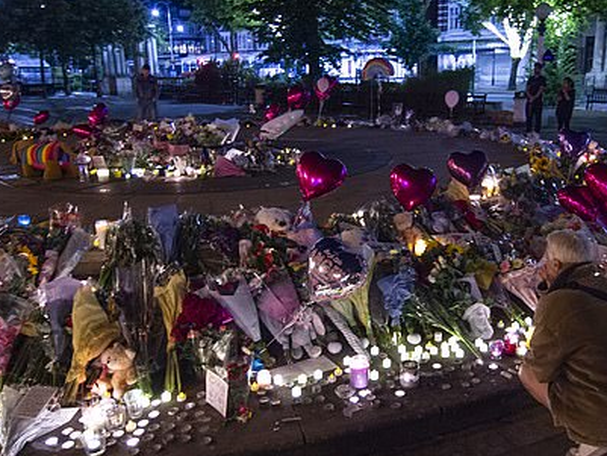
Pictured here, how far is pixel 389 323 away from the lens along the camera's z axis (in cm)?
476

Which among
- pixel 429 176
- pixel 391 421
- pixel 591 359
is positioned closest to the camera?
pixel 591 359

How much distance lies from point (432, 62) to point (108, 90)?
24.9 m

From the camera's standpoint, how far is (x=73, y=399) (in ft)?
12.8

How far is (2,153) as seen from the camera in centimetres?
1406

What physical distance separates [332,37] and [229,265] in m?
22.9

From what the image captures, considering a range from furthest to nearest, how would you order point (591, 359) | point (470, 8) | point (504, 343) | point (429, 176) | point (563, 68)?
point (470, 8) > point (563, 68) > point (429, 176) > point (504, 343) > point (591, 359)

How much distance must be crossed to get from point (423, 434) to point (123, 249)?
280 cm

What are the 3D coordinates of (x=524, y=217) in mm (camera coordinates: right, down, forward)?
(2314, -108, 6459)

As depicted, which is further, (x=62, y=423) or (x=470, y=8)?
(x=470, y=8)

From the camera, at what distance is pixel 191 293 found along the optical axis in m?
4.28

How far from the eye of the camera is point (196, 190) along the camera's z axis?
966cm

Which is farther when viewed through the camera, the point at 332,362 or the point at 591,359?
the point at 332,362

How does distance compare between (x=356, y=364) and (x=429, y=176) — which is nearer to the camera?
(x=356, y=364)

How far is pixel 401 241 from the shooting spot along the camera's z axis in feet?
18.7

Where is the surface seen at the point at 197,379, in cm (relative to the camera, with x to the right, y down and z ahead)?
(-74, 106, 424)

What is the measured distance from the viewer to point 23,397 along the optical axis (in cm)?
372

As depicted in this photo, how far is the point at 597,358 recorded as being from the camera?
317cm

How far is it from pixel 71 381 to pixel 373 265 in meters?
2.24

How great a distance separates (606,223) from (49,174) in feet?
28.4

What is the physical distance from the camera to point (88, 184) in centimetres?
1019

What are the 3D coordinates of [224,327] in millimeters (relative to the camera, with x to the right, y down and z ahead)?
(-534, 678, 4111)

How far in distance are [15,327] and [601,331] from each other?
352 cm
